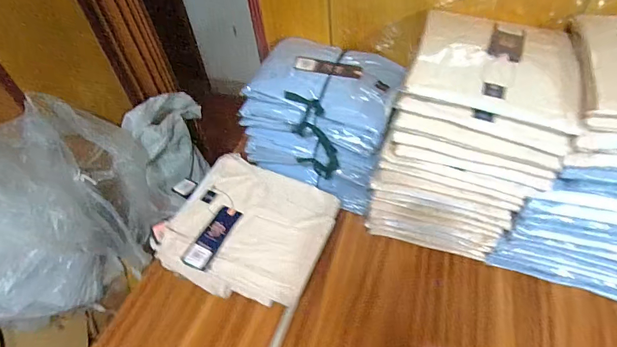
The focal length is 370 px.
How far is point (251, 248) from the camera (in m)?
0.620
